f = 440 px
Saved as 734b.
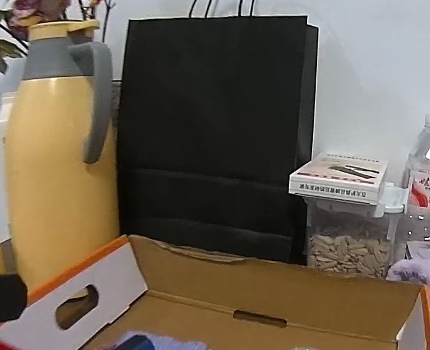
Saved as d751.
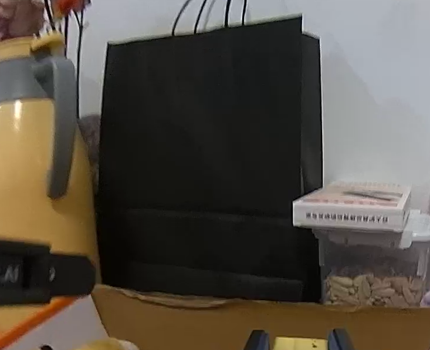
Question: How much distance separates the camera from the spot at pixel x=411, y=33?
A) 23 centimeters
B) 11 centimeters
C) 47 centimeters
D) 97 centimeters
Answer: C) 47 centimeters

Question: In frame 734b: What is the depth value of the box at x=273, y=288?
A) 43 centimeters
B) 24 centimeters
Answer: A) 43 centimeters

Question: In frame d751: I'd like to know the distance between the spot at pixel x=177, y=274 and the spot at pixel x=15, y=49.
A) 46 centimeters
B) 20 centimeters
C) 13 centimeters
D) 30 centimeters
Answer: D) 30 centimeters

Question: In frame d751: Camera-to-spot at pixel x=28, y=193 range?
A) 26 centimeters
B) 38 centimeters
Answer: B) 38 centimeters

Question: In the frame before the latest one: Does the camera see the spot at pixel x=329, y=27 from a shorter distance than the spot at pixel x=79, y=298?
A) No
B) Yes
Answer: A) No

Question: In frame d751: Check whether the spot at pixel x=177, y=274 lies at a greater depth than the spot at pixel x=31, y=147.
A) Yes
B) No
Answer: A) Yes

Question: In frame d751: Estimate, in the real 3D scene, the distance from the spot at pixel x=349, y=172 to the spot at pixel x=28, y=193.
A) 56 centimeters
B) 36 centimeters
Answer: B) 36 centimeters

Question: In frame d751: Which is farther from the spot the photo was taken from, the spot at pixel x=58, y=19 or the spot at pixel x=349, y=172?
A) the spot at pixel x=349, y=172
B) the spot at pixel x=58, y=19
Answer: A) the spot at pixel x=349, y=172

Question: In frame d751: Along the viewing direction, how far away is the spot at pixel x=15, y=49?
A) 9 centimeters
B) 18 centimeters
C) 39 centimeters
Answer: C) 39 centimeters

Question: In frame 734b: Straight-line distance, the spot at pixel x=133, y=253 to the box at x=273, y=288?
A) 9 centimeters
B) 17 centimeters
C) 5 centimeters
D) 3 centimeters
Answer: B) 17 centimeters

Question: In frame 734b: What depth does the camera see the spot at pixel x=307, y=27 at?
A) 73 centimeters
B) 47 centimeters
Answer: B) 47 centimeters

